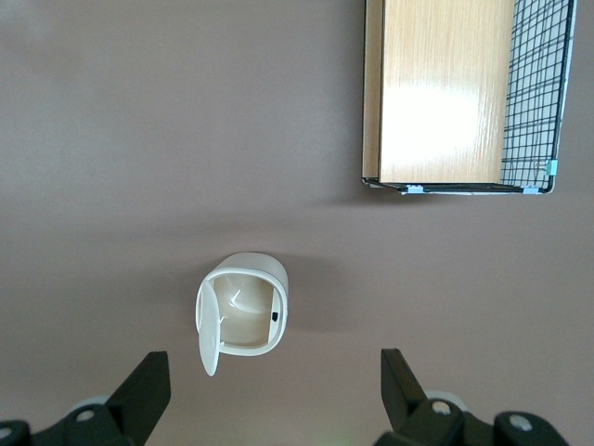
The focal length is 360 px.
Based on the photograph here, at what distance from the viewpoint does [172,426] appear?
0.700 metres

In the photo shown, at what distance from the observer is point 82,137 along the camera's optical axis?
0.608 metres

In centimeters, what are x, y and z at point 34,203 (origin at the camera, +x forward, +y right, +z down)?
(62.9, -47.3, -3.7)

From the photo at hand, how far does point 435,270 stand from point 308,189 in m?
0.269

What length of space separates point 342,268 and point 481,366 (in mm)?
323

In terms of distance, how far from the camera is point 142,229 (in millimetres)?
633

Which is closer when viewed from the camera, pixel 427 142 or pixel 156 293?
pixel 427 142

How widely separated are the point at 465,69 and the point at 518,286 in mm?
396

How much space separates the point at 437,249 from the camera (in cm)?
62.7

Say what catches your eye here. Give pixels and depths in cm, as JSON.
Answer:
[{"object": "lid", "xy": [209, 328], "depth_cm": 49.4}, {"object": "trash can", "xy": [244, 306], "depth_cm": 59.3}]

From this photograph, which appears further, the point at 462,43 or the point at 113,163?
the point at 113,163

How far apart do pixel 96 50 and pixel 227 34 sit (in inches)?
8.69

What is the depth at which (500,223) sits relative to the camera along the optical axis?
61.7 centimetres

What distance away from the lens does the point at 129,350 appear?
0.674 m

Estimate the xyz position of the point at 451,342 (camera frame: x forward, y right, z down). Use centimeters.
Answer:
(65.7, 27.8, 21.9)

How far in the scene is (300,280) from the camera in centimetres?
64.2

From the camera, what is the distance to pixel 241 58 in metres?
0.580

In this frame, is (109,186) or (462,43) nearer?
(462,43)
